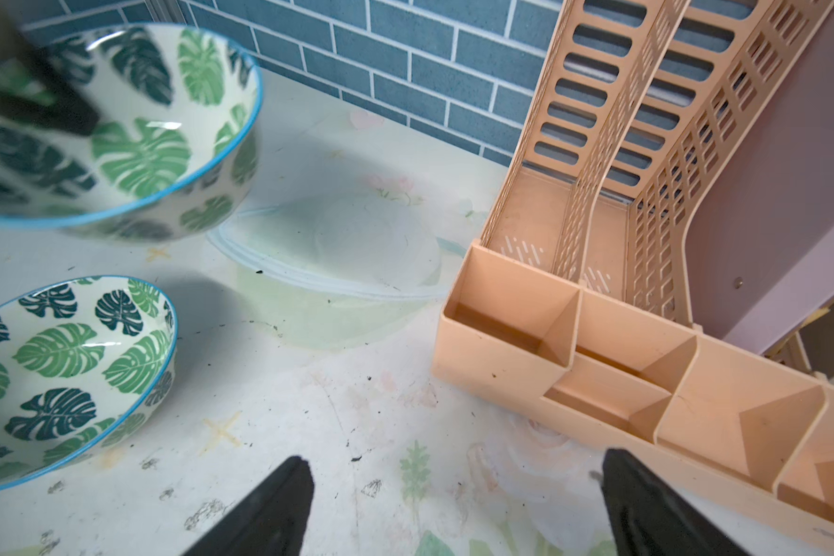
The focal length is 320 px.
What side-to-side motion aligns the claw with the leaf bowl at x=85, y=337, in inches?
10.1 inches to the left
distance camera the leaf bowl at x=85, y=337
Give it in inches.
approximately 8.7 inches
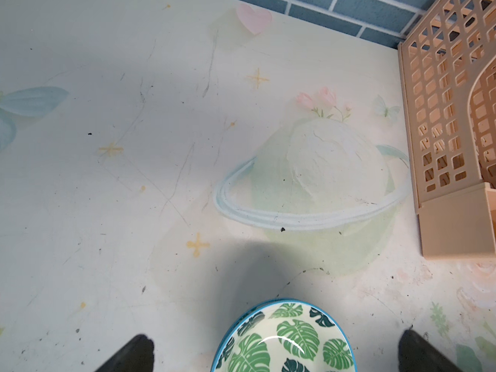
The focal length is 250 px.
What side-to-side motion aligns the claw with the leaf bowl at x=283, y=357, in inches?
0.3 inches to the right
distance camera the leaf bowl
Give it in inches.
approximately 9.5 inches
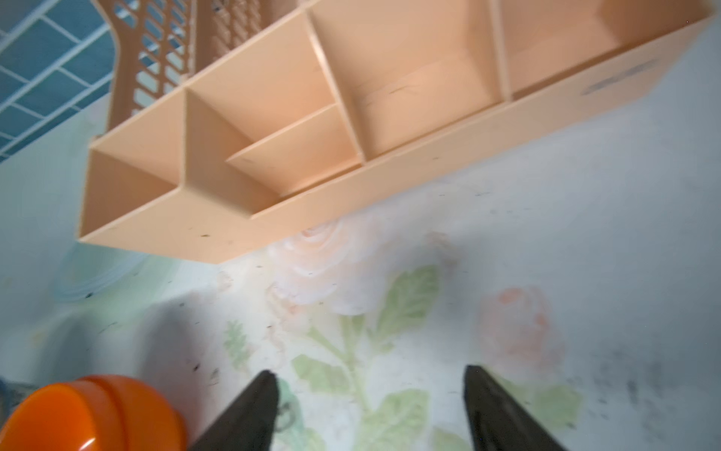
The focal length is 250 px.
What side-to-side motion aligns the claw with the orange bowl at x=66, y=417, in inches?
6.4 inches to the left
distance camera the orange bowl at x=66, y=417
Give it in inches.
approximately 5.4 inches
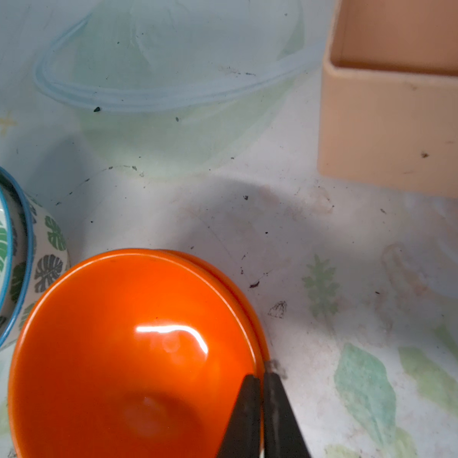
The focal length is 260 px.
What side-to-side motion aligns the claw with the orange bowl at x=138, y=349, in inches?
2.3 inches to the left
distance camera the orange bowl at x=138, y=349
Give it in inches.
approximately 5.1 inches
